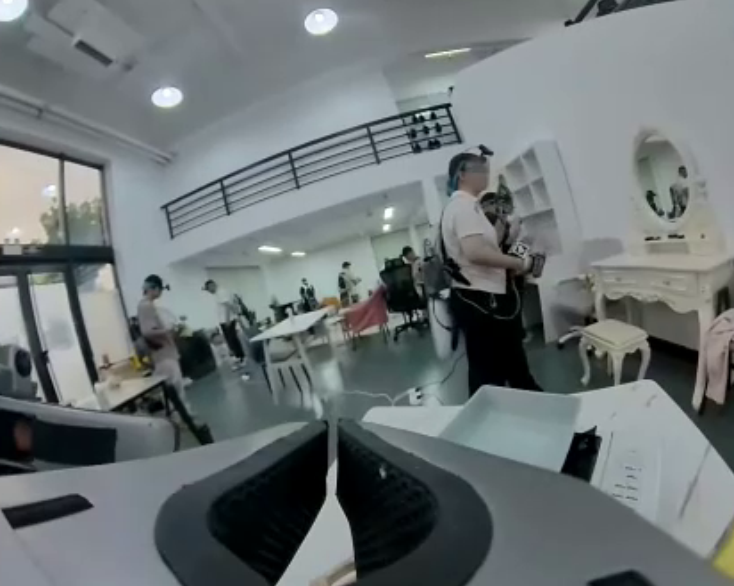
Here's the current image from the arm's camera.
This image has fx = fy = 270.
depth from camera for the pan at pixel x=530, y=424 0.36 m.
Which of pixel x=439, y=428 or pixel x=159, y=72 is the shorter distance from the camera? Pixel x=439, y=428.
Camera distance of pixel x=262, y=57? 3.38 m.
